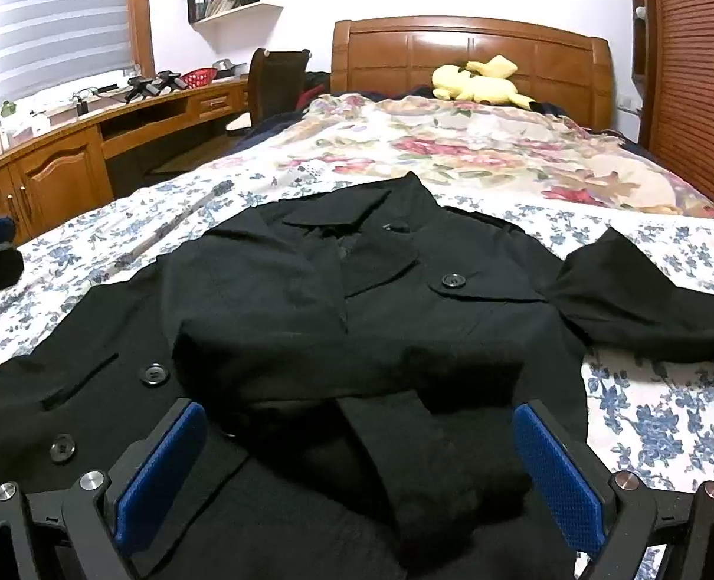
3D dist the surface at (624,266) to the surface at (537,187): 15 inches
camera depth of the surface at (148,58): 55 inches
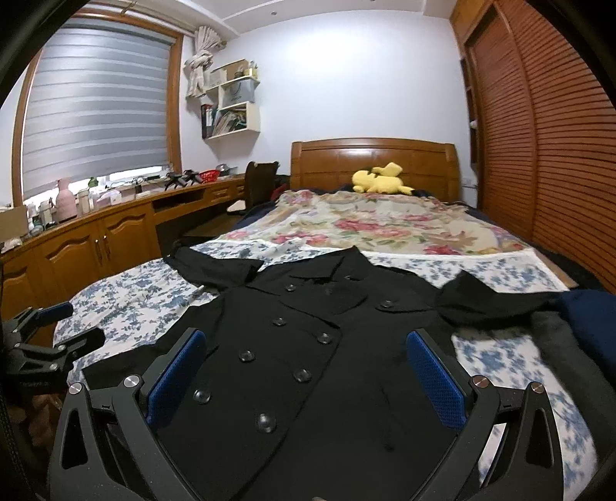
3D dist the surface at (221,74) to the surface at (147,227): 63 inches
camera depth of the surface at (250,79): 63 inches
